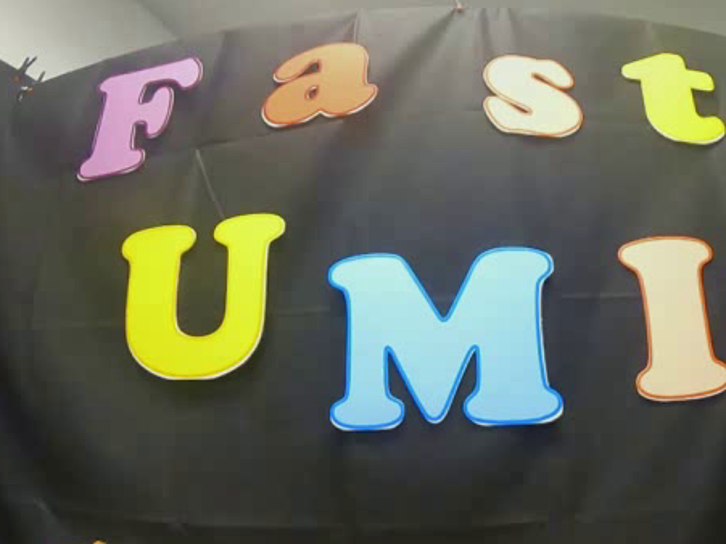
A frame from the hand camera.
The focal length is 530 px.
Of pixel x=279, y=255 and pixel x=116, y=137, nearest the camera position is pixel x=279, y=255.
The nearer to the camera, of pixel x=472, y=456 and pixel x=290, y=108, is pixel x=472, y=456.
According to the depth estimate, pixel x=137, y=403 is 0.831 metres from the camera.
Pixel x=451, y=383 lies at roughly 0.746 metres from the camera.
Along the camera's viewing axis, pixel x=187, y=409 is 0.812 metres out.
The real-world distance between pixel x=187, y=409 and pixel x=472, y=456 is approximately 0.468 metres.
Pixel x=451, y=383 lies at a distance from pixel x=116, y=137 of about 0.887 metres.
